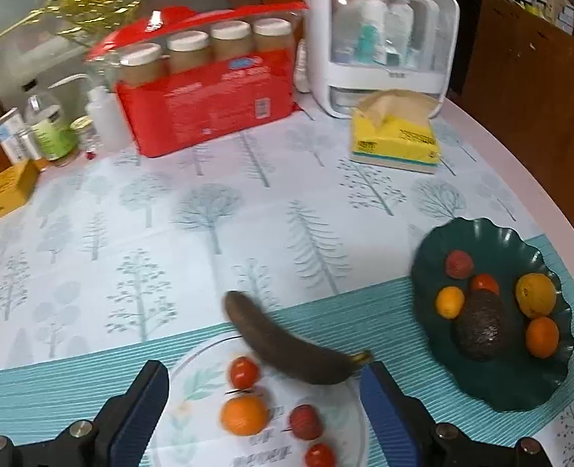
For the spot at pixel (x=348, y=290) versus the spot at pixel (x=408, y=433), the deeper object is the spot at pixel (x=348, y=290).
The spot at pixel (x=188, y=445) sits 226 millimetres from the camera.
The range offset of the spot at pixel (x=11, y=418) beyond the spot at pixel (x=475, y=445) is 154 millimetres.
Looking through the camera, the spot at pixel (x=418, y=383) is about 263 millimetres away.
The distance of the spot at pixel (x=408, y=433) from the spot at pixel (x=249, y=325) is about 217 millimetres.
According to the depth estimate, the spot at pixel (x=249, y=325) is 273 millimetres from the camera.
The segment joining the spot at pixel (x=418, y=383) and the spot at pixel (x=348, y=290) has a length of 122 millimetres.
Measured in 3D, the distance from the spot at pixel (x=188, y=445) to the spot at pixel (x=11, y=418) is 236 millimetres.
